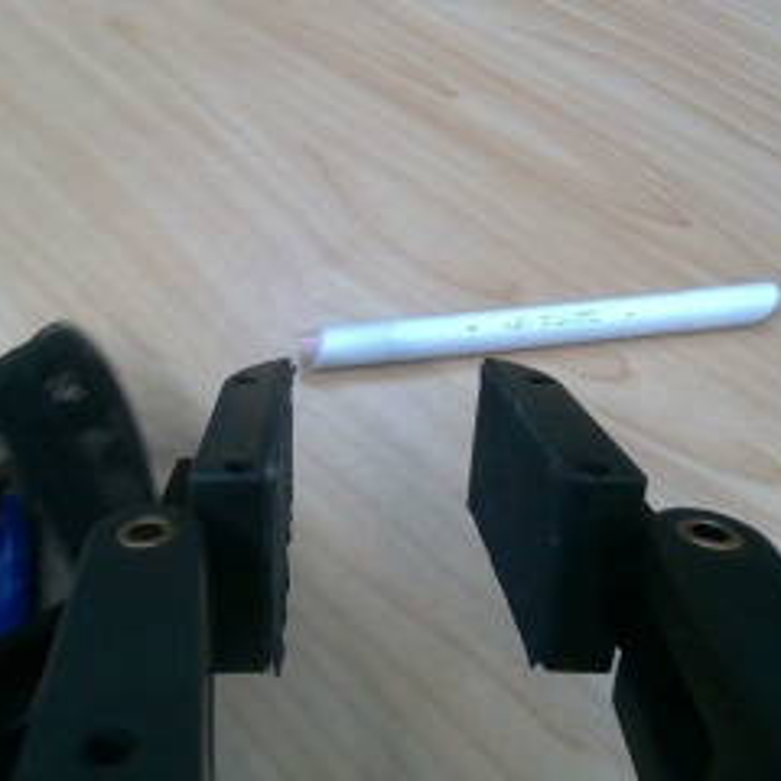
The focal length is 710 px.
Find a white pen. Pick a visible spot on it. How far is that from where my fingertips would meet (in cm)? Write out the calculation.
Where the fingertips would meet: pixel (370, 431), depth ≈ 11.2 cm
White pen: pixel (733, 304), depth ≈ 21.0 cm
Ahead = object depth − fingertip depth = 21.0 − 11.2 = 9.8 cm
Right of the fingertips ≈ 11.7 cm
Down from the fingertips ≈ -3.2 cm
Distance = √(ahead² + right² + down²) = √(9.8² + 11.7² + (-3.2)²) = 15.6 cm
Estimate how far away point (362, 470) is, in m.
0.204
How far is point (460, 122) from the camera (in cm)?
26.7
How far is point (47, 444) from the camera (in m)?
0.142
